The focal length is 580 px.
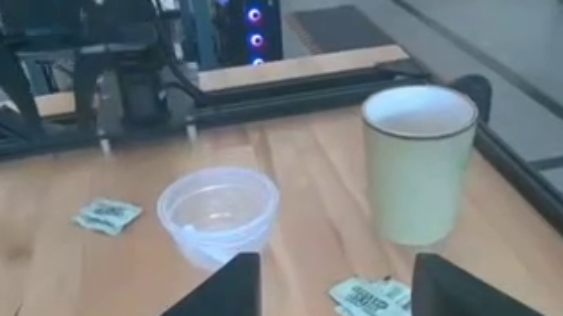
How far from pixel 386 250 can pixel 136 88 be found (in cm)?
37.3

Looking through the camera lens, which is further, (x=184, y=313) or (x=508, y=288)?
(x=508, y=288)

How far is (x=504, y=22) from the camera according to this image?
11.775ft

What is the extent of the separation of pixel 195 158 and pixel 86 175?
0.412 ft

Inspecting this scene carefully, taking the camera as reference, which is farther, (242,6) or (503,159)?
(242,6)

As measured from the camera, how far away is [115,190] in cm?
63.4

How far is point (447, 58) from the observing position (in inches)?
123.68

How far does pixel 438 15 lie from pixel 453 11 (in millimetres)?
120

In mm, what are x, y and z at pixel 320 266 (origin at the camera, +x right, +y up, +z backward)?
(34, -95, -502)

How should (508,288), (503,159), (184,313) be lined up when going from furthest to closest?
(503,159)
(508,288)
(184,313)

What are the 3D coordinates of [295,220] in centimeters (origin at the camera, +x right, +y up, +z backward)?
(1.3, -6.1, -56.5)

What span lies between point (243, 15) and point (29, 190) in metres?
2.223

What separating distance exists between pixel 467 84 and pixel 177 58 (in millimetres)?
364

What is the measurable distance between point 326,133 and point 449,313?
63.1 cm

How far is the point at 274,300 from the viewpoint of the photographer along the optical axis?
47.0 centimetres

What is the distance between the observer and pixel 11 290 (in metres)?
0.503

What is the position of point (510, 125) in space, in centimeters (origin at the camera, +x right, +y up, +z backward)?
(96.4, 13.2, -247.4)

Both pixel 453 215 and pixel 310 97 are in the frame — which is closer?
pixel 453 215

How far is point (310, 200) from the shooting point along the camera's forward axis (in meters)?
0.590

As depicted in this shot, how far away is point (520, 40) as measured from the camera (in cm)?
331.6

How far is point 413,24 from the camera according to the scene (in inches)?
143.37

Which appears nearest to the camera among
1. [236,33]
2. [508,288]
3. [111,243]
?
[508,288]

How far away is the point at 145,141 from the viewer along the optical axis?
725mm
